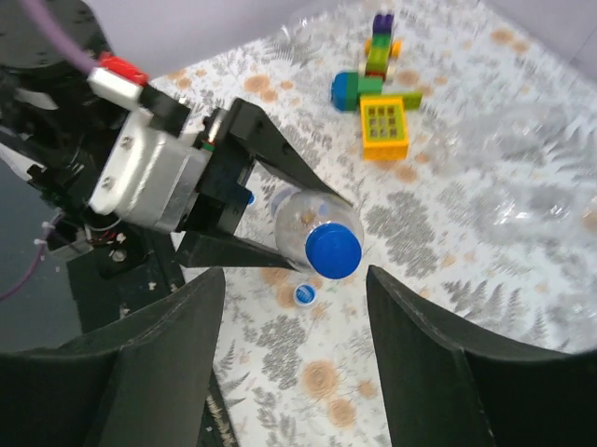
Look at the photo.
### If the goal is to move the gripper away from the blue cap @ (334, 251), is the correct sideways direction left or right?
Left

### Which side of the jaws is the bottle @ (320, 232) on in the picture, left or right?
Right

